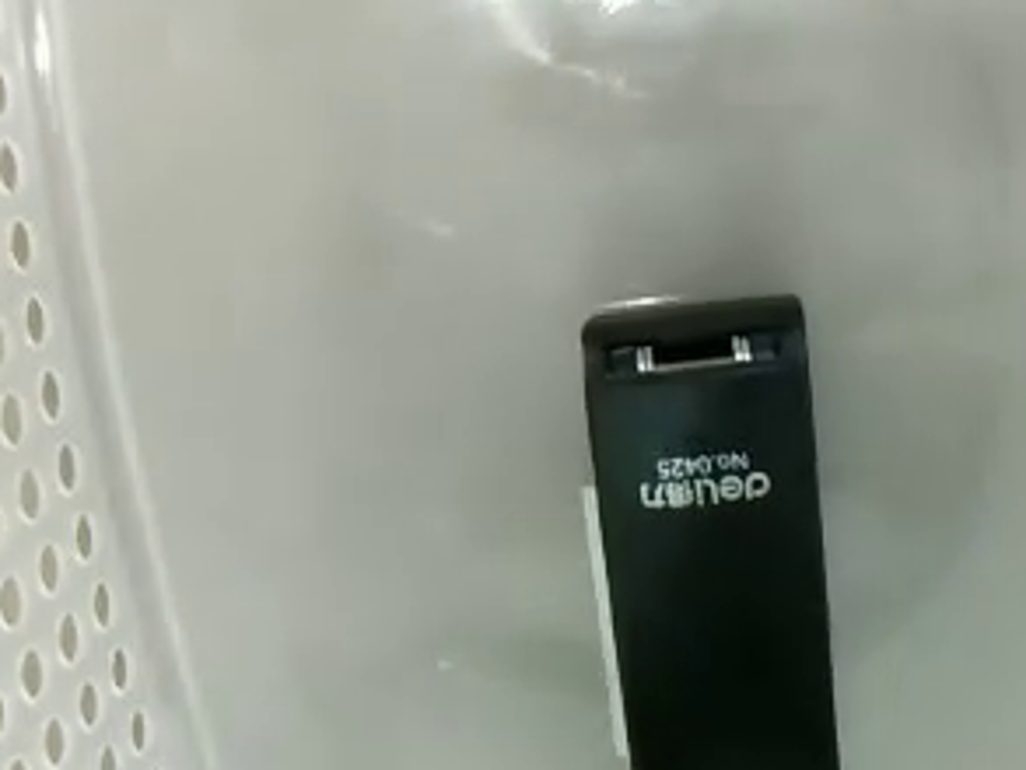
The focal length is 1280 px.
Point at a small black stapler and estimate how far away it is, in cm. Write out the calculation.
Pixel: (726, 687)
Opposite edges: (620, 718), (833, 701)
Span in the image = √((833 - 620)² + (718 - 701)²) = 214 px
Real span ≈ 2.8 cm
Depth = focal length · real span / span in the image = 1280 · 2.8 / 214 = 16.7 cm
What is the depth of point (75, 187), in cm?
18.0
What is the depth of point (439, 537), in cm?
20.2
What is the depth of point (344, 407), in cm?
19.4
